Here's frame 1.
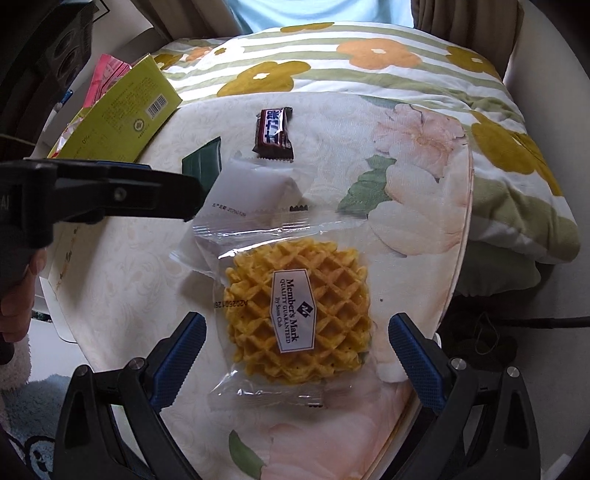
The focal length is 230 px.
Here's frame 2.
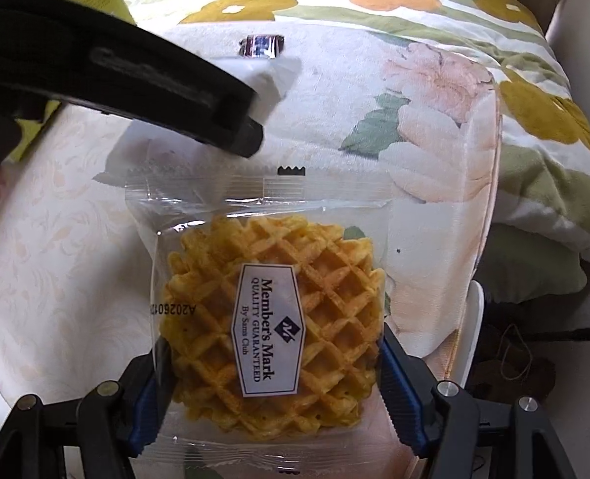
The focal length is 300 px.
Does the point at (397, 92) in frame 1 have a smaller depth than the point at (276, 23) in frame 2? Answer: no
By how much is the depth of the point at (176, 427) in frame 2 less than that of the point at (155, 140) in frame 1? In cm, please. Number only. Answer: 14
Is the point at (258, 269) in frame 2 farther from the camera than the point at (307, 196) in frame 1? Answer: no
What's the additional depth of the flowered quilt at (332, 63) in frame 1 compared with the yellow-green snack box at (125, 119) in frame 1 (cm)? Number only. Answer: 29
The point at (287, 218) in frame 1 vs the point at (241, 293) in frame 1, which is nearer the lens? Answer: point at (241, 293) in frame 1
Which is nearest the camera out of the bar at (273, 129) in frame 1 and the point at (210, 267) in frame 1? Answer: point at (210, 267) in frame 1
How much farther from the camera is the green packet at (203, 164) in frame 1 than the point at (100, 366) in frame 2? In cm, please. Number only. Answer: 6
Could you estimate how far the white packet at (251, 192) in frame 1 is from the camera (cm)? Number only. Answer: 15
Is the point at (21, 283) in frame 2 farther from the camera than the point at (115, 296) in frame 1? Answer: no
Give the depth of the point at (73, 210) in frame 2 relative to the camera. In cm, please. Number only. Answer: 18
